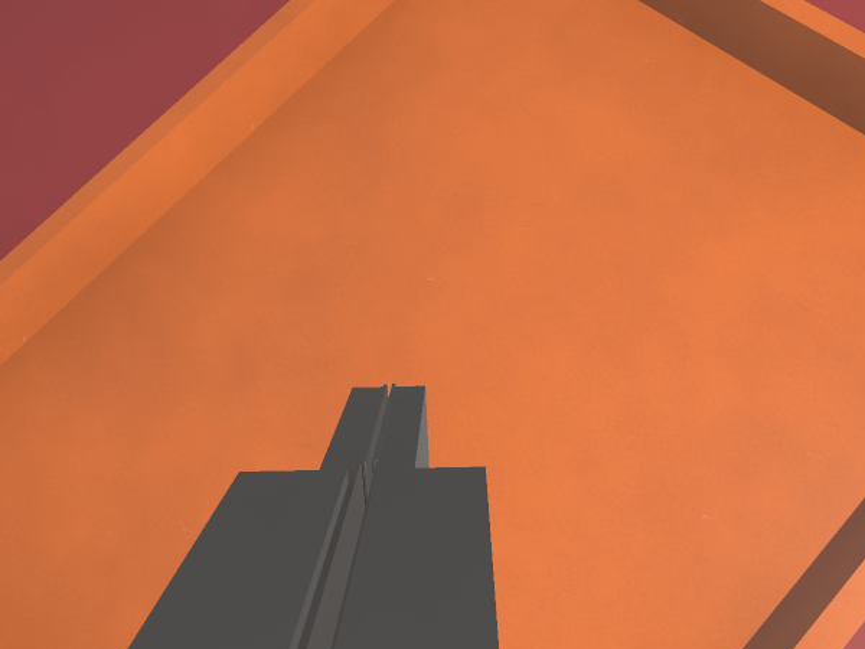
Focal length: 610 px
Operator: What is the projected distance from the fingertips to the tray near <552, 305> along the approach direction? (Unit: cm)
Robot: 3.6cm
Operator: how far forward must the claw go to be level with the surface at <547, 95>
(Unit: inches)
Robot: 2.9in
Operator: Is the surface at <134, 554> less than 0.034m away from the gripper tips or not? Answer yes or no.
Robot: No
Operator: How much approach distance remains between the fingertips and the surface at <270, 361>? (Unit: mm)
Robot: 36mm
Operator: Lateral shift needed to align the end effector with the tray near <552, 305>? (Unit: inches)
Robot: 1.5in right
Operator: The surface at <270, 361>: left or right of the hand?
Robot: Left
